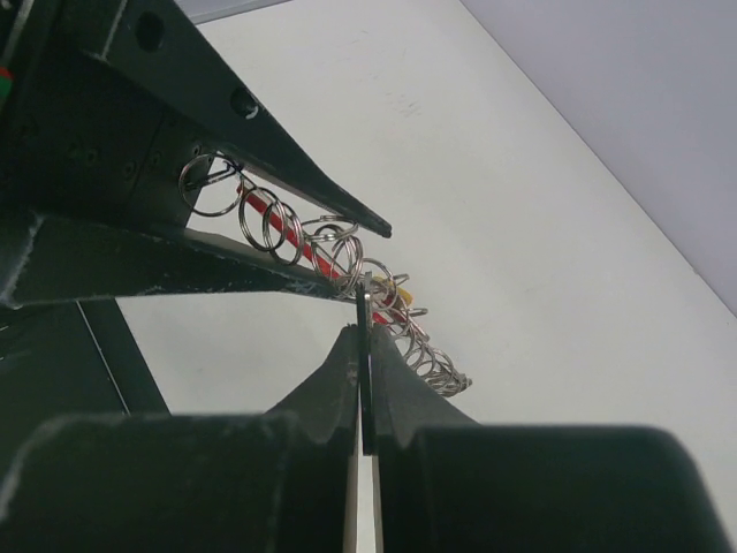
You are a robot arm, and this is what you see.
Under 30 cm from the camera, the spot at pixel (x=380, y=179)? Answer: No.
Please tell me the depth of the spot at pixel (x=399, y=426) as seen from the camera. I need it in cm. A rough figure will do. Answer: 7 cm.
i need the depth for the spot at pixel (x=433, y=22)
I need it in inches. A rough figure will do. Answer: 30 in.
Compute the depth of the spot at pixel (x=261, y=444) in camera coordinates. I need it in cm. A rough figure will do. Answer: 3 cm.
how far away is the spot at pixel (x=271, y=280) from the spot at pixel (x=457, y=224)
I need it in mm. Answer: 484 mm.
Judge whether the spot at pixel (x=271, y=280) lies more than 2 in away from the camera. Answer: Yes.
